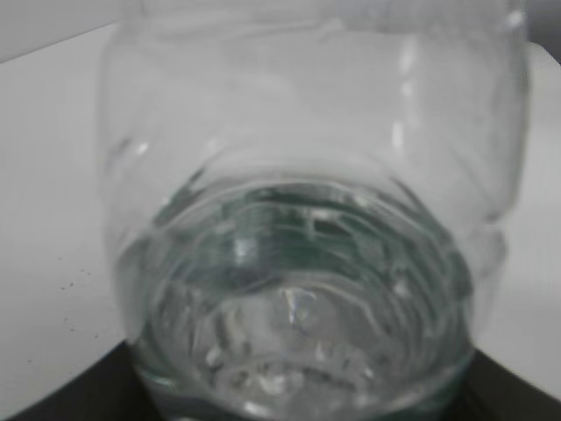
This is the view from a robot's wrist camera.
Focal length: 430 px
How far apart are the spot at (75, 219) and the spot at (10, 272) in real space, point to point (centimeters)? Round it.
4 cm or so.

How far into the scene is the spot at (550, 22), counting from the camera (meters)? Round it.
About 0.57 m.

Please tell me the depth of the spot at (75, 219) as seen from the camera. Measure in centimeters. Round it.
The camera is 24 cm from the spot at (75, 219).

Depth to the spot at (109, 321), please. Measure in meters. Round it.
The spot at (109, 321) sits about 0.18 m away.

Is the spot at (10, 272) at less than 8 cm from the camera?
no

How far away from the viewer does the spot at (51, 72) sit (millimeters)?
Its depth is about 435 mm.

